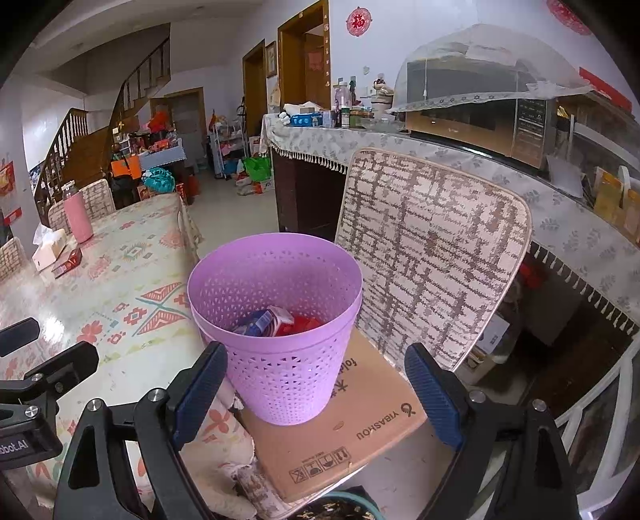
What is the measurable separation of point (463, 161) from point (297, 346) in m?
0.657

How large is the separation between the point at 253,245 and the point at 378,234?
0.269 meters

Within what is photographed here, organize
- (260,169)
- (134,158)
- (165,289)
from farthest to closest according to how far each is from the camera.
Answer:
(260,169) → (134,158) → (165,289)

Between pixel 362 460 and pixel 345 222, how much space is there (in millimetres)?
504

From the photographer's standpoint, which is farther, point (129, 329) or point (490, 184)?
point (490, 184)

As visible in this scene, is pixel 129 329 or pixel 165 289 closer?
pixel 129 329

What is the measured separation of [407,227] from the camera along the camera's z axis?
17.01 inches

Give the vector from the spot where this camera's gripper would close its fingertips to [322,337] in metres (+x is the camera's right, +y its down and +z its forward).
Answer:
(0.005, 0.019, 0.088)

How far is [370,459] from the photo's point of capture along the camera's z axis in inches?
12.23

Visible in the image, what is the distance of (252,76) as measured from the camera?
2.816 m

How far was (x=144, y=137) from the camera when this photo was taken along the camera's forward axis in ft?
7.551

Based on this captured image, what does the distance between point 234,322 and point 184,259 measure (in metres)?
0.134

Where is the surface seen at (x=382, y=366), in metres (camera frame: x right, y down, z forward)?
(0.133, 0.181, 0.455)

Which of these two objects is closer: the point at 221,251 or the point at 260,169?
the point at 221,251

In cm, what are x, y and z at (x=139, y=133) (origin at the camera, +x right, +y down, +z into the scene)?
(-238.1, -192.7, 223.8)

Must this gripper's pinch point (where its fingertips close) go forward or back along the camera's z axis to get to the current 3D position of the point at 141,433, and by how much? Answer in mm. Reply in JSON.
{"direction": "back", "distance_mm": 82}

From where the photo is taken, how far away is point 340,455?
315 millimetres

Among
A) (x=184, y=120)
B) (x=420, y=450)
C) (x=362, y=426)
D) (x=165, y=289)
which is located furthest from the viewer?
(x=184, y=120)

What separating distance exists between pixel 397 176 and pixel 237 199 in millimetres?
2756

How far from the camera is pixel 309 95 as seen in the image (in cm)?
227.5

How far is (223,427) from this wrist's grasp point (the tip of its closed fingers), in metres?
0.180

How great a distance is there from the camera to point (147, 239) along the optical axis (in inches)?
16.96

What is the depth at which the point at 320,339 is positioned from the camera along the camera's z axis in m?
0.218

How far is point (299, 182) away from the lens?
1491mm

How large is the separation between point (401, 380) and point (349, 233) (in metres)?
0.349

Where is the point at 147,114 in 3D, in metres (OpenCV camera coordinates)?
(-2.995, -2.865, 2.862)

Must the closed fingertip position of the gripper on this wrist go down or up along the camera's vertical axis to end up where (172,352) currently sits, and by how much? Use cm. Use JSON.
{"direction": "down", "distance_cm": 4.2}
